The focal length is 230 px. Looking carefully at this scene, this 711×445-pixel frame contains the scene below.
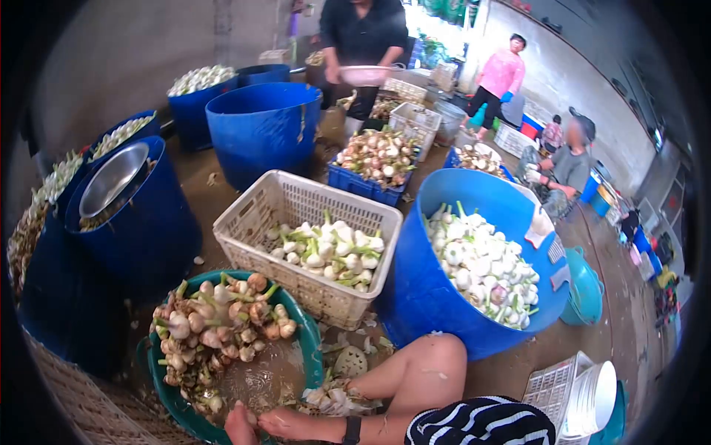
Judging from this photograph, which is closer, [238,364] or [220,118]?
[238,364]

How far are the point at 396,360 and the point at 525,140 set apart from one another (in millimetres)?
3494

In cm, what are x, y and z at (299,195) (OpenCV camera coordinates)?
(-20.2, -11.6, 86.2)

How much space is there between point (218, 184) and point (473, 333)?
139.9 cm

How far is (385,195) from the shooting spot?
100.1 cm

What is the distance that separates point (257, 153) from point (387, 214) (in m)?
0.64

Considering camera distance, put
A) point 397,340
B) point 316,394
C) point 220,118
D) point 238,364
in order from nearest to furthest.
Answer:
1. point 316,394
2. point 238,364
3. point 397,340
4. point 220,118

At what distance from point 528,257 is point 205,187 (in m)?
1.68

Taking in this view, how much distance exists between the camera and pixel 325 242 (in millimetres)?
828

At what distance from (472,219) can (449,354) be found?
1.949 feet

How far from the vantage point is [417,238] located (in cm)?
50.0

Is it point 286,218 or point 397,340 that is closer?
point 397,340

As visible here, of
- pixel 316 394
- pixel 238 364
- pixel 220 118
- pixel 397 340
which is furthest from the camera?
pixel 220 118

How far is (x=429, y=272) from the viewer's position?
1.499 ft

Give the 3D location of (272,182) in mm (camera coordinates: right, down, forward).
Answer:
(-307, -167, 840)

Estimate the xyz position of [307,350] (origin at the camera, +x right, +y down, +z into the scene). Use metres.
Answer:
(-0.123, 0.348, 0.554)

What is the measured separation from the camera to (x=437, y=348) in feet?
1.31

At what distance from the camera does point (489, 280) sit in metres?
0.52

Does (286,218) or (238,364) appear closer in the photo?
(238,364)

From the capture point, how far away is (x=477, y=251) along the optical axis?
637 mm

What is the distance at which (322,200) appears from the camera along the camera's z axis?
2.776ft

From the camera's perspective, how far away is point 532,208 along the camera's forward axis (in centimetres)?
69.3

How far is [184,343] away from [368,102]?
5.037 feet
